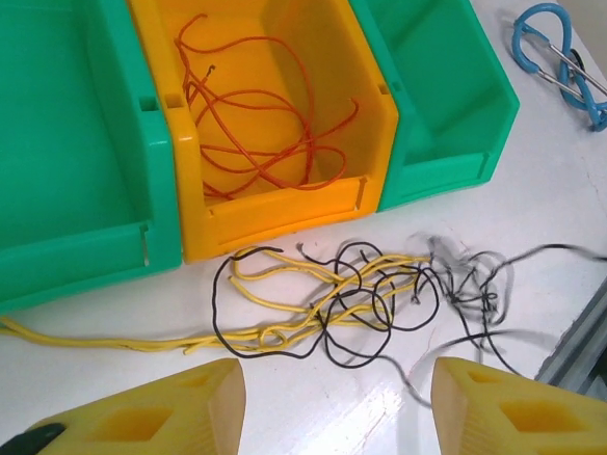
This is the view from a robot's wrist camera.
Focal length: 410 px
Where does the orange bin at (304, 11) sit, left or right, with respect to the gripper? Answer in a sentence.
I'd say left.

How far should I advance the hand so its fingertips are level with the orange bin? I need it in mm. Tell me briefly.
Approximately 220 mm.

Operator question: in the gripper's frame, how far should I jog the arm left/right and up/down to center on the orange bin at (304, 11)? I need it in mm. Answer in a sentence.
Go 20 mm left and 83 mm up.

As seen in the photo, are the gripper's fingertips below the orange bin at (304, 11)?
Yes.

